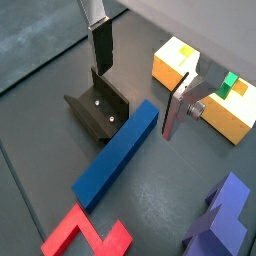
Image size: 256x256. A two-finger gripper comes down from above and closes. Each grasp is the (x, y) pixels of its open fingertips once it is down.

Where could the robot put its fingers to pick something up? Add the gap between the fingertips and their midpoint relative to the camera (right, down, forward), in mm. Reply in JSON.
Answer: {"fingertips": [[115, 127], [143, 161]], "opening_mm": 82, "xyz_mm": [8, 24, 322]}

